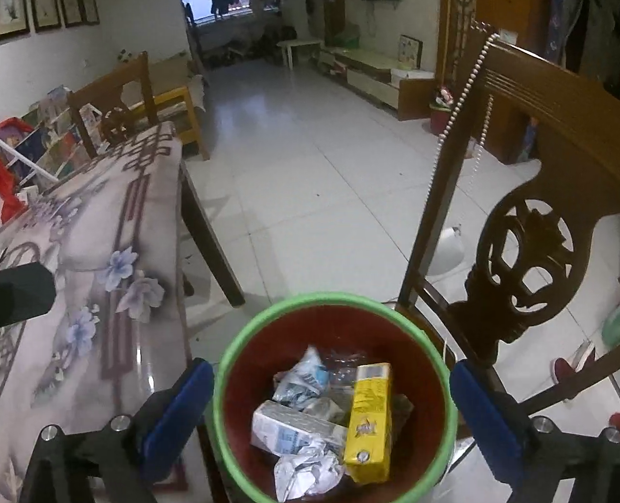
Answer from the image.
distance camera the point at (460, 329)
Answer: 458 mm
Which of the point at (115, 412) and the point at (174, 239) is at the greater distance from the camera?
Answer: the point at (174, 239)
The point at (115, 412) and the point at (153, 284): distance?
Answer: 144 mm
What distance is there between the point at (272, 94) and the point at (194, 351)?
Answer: 2874 mm
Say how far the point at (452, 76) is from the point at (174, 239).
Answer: 2338 mm
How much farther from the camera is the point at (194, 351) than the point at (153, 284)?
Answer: 731 mm
